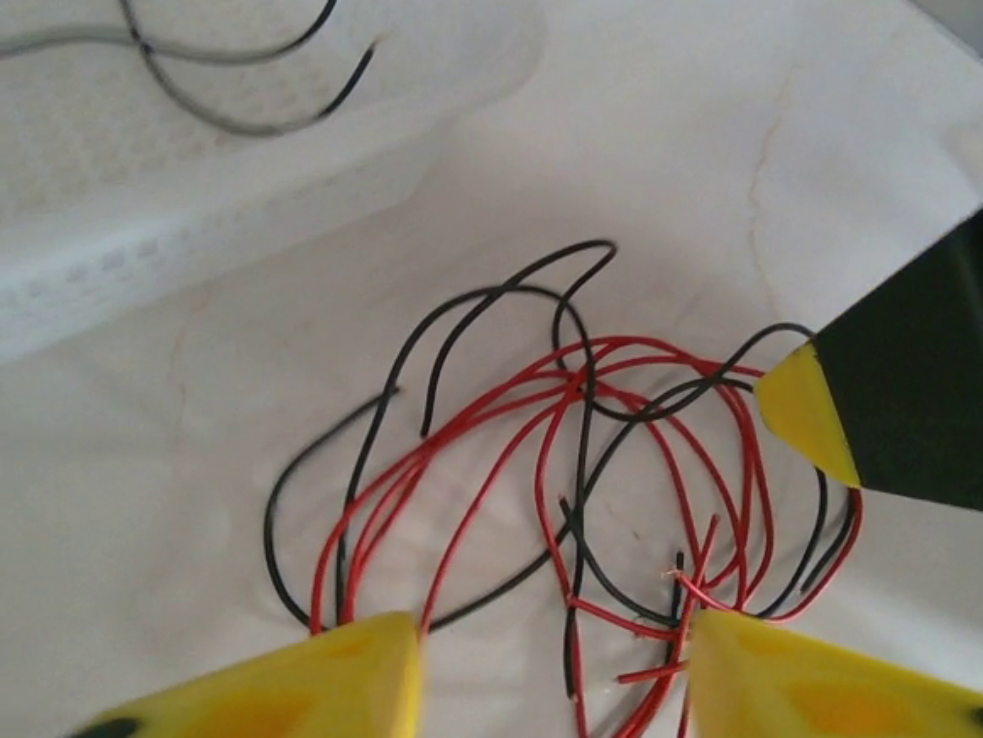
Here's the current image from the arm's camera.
> For the white perforated plastic basket located at (x=129, y=203), what's the left/right correction for the gripper? Answer in meters. Use signs: + is right.
-0.108
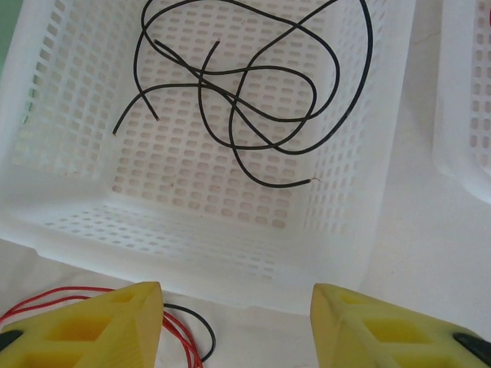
> For the white perforated plastic basket located at (x=150, y=202), what's the left/right correction for the gripper? Answer in meters. Positive means right.
-0.082
